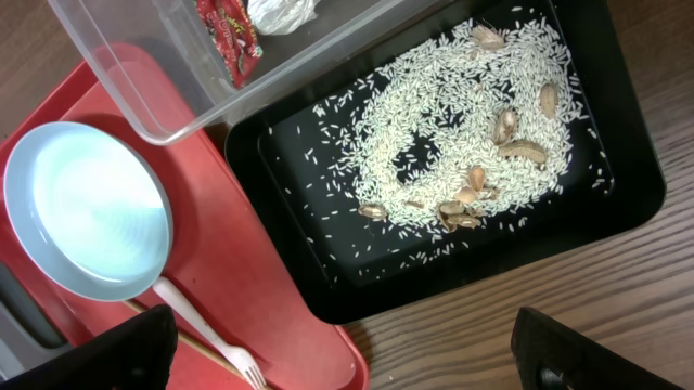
Q1. Quick one: depth of the surface at column 259, row 161? Report lengths in millimetres. A rough figure will do.
A1. Its depth is about 307 mm.

Q2. Does the surface at column 45, row 98 fall at a range of less than 200 mm from the camera? Yes or no?
A2. no

Q3. The surface at column 308, row 191 and the surface at column 518, row 86: which one is nearer to the camera?
A3. The surface at column 518, row 86.

Q4. I want the one farther from the camera, the surface at column 560, row 184 or the surface at column 51, row 160.
A4. The surface at column 51, row 160 is deeper.

